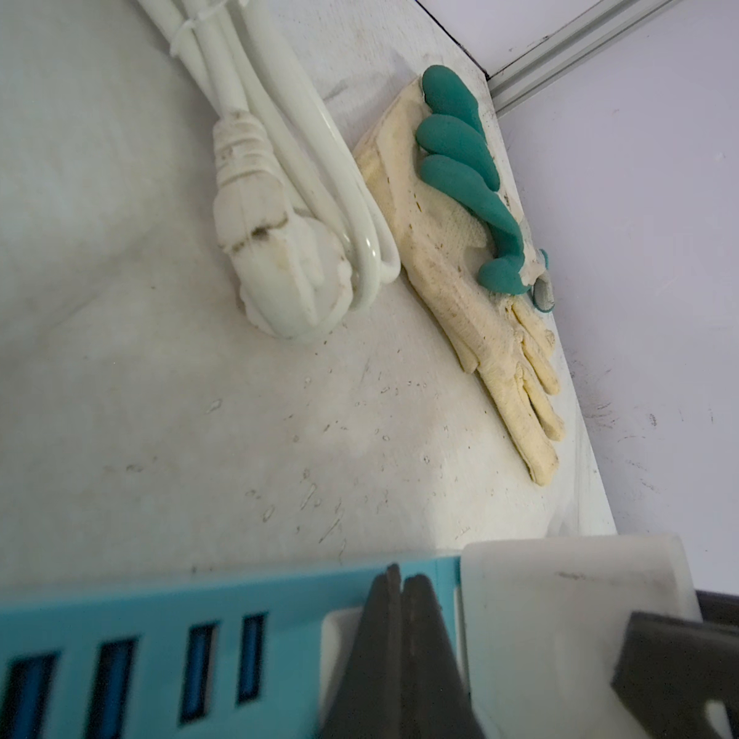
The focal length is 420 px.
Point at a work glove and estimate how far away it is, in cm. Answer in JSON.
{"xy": [500, 340], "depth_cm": 25.7}
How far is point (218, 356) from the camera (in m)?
0.12
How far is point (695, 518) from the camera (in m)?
0.48
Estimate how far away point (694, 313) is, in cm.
44.0
